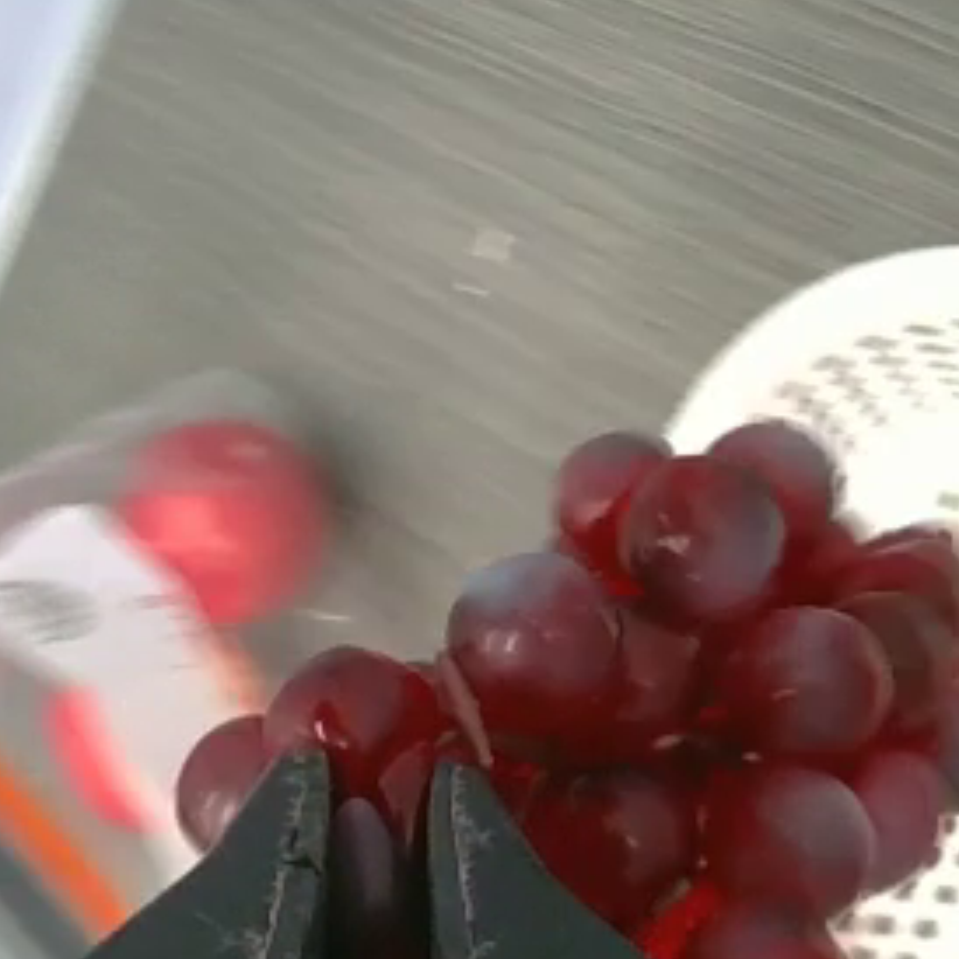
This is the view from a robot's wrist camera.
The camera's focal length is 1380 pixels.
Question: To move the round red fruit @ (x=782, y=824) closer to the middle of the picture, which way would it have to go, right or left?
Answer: left

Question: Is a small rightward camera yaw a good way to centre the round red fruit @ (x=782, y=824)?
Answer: yes

